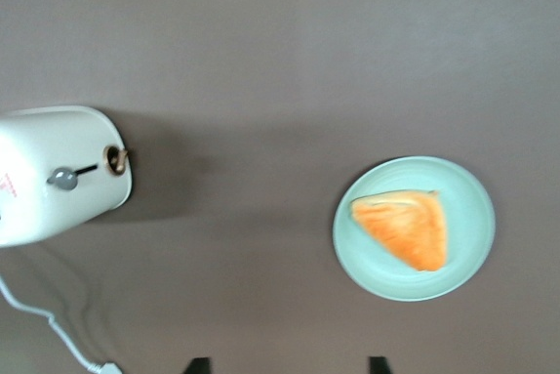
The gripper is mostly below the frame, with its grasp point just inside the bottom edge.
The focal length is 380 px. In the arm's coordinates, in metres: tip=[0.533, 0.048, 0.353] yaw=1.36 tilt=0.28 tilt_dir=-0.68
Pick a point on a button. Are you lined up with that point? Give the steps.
Button: at (63, 179)
Where the gripper would land: (345, 171)
Gap right in the image ≈ -0.267 m
Gap up in the image ≈ 0.027 m, after correcting for the viewing angle (in raw pixels, the point is below the landing spot)
Image right, in the arm's axes = (cos(yaw), sin(yaw)) = (cos(1.36), sin(1.36)) = (0.209, 0.978)
Image up, in the arm's axes = (-sin(yaw), cos(yaw)) = (-0.978, 0.209)
Move = gap right · image right + gap up · image up = -0.267 · (0.209, 0.978) + 0.027 · (-0.978, 0.209) = (-0.082, -0.255) m
Goal = tip + move = (0.533, 0.048) + (-0.082, -0.255) = (0.451, -0.207) m
Distance to move = √((-0.082)² + (-0.255)²) = 0.268 m
Lined up (within 0.02 m)? 0.268 ≥ 0.02, so no
